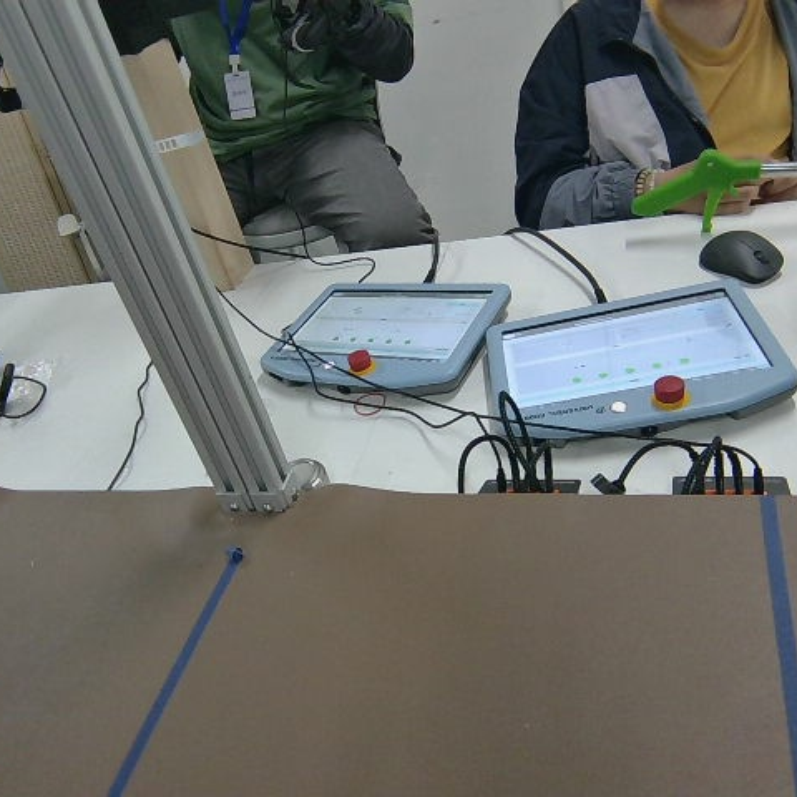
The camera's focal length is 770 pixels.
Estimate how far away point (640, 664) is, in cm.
46.8
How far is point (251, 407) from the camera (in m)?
0.607
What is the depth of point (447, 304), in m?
1.038
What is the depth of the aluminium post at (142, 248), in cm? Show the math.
Real span ≈ 6.8 cm
Edges: (104, 267), (188, 227)
Span in the image = √((188 − 104)² + (267 − 227)²) = 93 px
Distance from the camera = focal length × real span / span in the image = 770 × 6.8 / 93 = 56.3 cm
